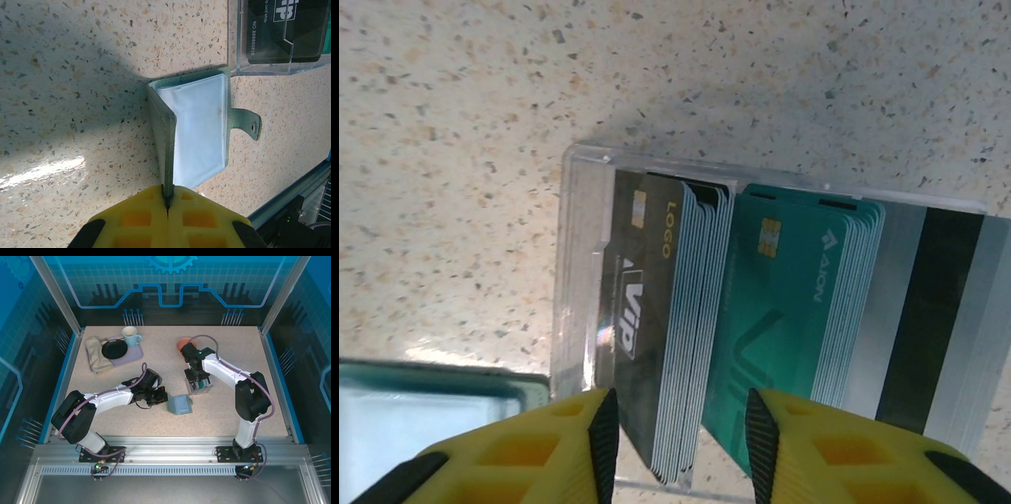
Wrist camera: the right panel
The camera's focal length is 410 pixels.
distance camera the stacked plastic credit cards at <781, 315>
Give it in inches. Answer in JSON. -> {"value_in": 4.6}
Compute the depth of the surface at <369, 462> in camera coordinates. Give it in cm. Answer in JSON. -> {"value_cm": 15.8}
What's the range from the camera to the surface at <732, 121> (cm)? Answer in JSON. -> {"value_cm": 15.6}
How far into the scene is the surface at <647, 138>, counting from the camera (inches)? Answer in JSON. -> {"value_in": 6.0}
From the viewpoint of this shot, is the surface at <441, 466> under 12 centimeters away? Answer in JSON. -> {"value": true}
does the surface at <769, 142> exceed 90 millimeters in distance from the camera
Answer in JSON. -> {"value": true}
